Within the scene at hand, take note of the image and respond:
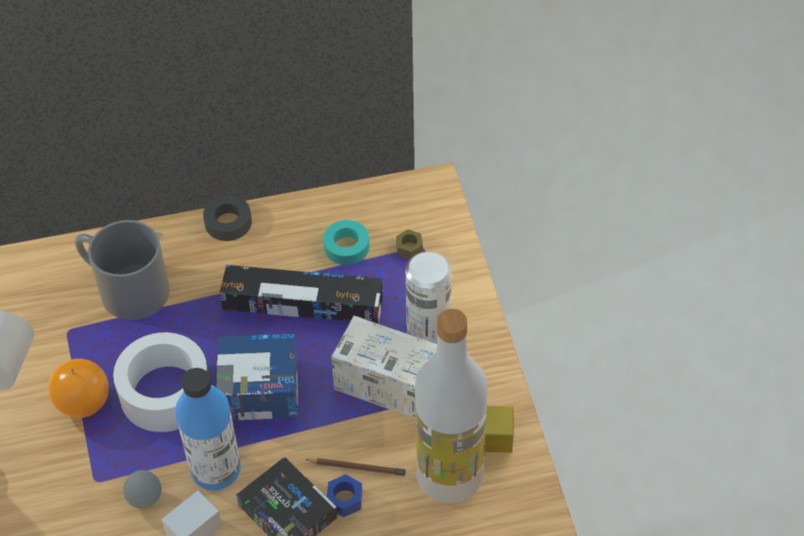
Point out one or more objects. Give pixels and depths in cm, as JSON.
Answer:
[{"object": "cube", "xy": [499, 429], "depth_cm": 172.9}, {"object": "nut", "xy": [406, 239], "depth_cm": 193.9}]

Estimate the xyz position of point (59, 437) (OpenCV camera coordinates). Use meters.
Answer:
(-0.399, 0.198, 1.778)

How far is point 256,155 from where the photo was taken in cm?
235.1

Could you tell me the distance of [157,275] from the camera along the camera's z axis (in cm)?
184.6

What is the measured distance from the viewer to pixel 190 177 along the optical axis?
235.7 centimetres

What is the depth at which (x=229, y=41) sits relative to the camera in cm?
215.3

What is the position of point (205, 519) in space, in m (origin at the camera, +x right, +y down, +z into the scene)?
(-0.215, 0.275, 1.668)

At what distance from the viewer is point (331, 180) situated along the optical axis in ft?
7.995

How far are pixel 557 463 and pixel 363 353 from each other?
3.415ft

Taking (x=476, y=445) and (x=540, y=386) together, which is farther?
(x=540, y=386)

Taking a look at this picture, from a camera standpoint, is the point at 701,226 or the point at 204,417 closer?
the point at 204,417

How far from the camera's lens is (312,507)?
5.532 feet

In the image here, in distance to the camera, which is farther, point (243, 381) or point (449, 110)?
point (449, 110)

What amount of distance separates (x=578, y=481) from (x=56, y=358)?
3.772 feet

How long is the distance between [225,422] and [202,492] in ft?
0.421

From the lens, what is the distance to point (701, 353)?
112.33 inches

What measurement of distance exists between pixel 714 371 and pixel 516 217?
513mm

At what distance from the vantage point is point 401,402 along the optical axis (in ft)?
5.805
